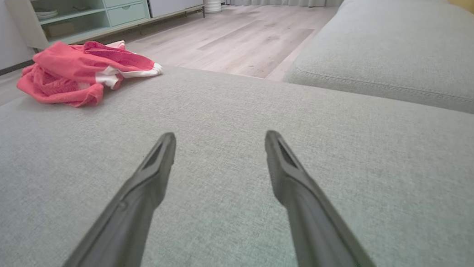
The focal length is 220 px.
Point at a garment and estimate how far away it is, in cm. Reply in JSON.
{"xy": [80, 72], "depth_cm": 34.0}
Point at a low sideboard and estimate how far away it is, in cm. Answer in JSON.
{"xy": [106, 11], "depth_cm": 189.7}
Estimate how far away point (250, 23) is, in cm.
250.1
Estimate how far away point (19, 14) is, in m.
1.576
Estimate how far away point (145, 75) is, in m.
0.414
